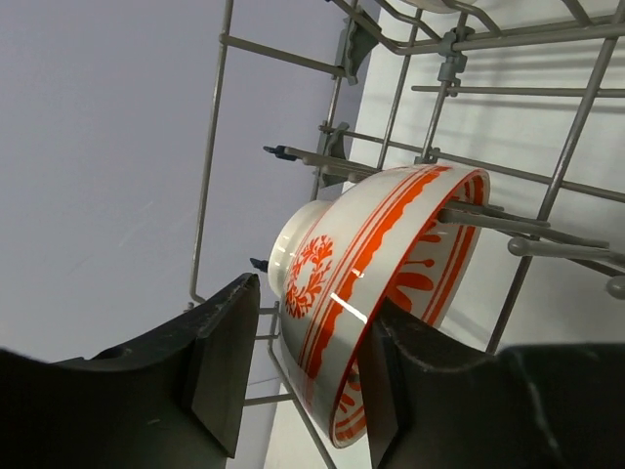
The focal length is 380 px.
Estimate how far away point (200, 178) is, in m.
0.379
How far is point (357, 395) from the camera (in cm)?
15.9
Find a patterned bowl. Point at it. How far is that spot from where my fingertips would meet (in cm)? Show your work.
Where the fingertips would meet: at (300, 281), depth ≈ 14.9 cm
Patterned bowl: at (391, 235), depth ≈ 10.7 cm
Forward = object depth - fingertip depth = 10.7 - 14.9 = -4.2 cm
Right of the fingertips ≈ 2.7 cm
Down from the fingertips ≈ -1.7 cm
Distance = sqrt(forward^2 + right^2 + down^2) = sqrt((-4.2)^2 + 2.7^2 + (-1.7)^2) = 5.3 cm
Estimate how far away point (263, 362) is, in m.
0.501
